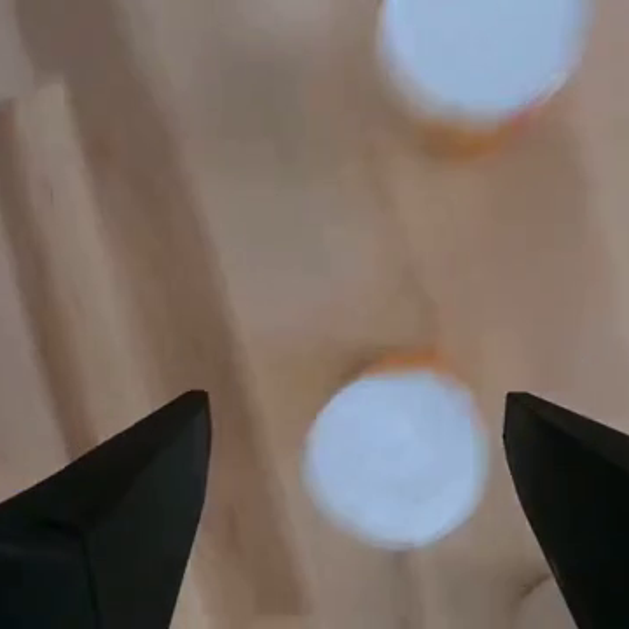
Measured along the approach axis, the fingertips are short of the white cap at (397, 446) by 2.4 centimetres.
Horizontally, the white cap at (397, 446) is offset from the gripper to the right.
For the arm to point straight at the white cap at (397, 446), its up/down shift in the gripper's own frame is 2.3 centimetres down.
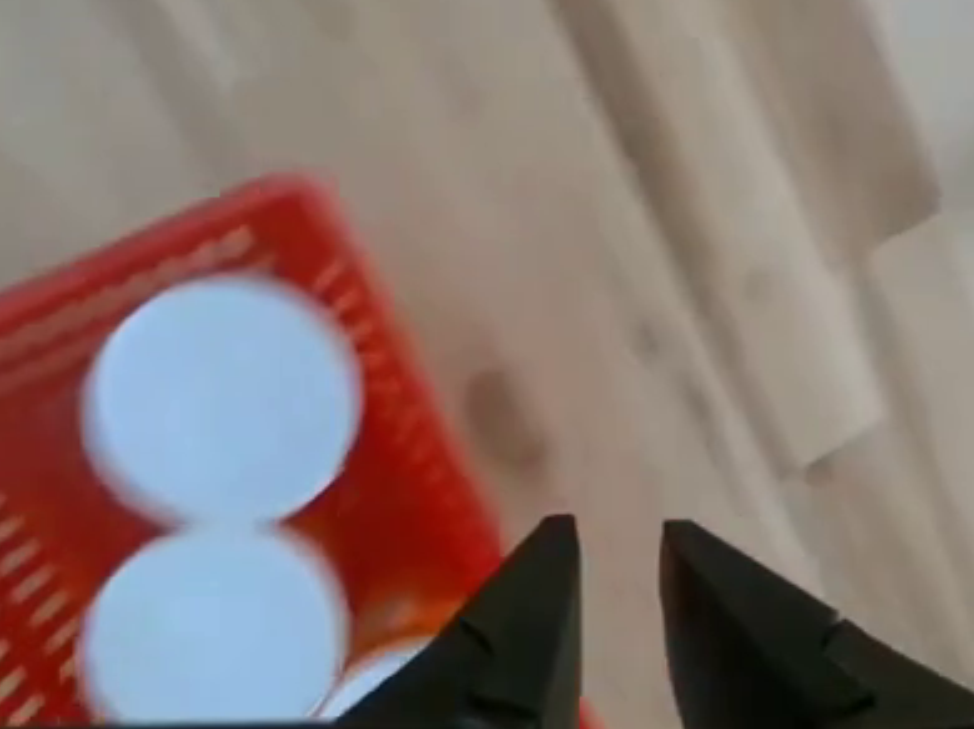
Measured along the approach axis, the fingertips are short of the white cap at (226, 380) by 4.0 centimetres.
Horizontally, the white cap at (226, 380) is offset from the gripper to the left.
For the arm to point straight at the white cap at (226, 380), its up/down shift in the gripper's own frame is 1.0 centimetres up.
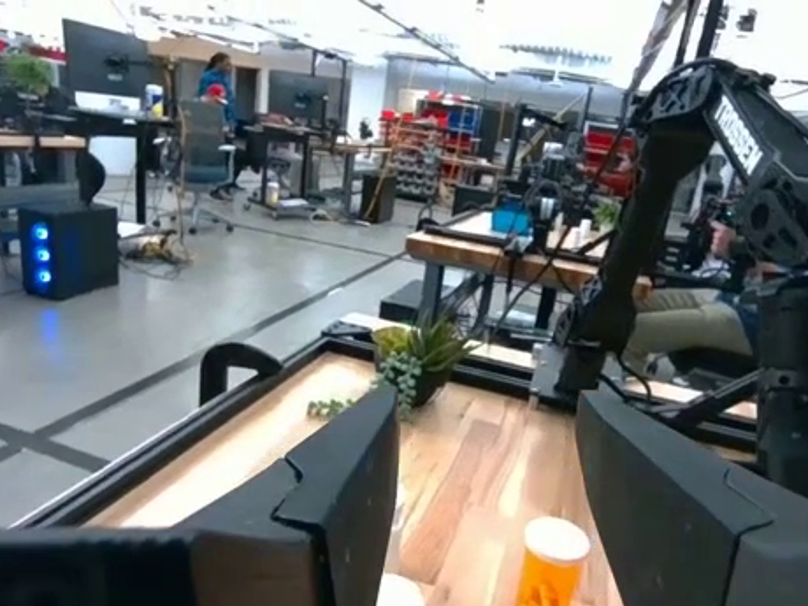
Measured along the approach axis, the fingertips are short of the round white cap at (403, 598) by 23.9 centimetres.
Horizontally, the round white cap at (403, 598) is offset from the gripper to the left.
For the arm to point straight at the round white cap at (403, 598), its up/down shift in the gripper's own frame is 29.3 centimetres down.
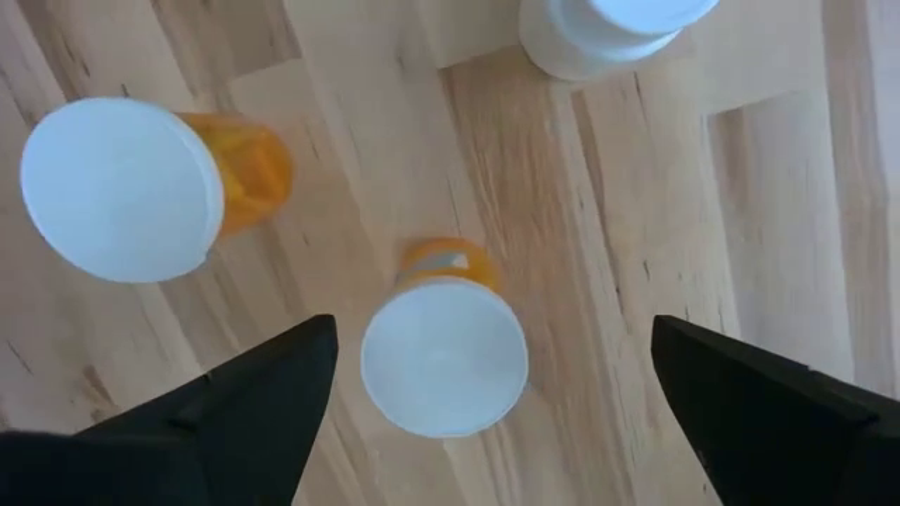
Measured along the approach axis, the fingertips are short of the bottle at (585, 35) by 2.2 centimetres.
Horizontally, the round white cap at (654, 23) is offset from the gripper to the right.
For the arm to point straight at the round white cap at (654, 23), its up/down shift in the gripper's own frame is 6.8 centimetres up.
